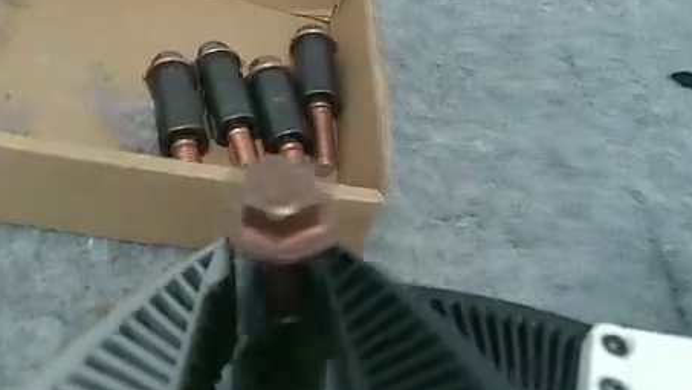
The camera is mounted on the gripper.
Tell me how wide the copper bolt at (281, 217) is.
About 1.8 centimeters.
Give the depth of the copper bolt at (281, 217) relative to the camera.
11.6 centimeters from the camera.
